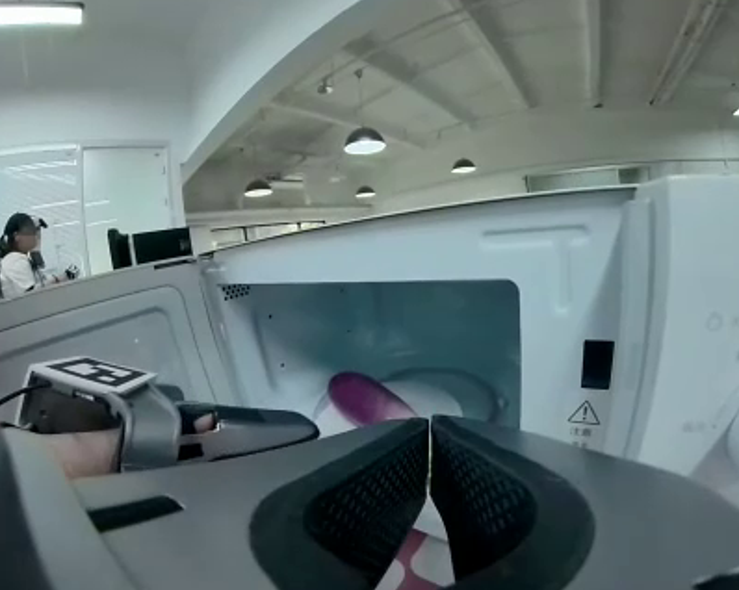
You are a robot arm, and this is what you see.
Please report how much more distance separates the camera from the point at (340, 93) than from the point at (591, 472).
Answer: Around 3.63 m, I think.
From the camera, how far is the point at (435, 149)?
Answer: Close to 5.30 m.
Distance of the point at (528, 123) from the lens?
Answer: I'd estimate 4.25 m.
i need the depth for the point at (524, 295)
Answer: It's about 0.10 m away.
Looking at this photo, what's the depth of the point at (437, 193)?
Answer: Around 5.50 m.
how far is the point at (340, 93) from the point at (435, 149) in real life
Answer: My estimate is 2.45 m.
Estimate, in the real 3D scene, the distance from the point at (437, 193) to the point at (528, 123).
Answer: That's roughly 2.34 m.
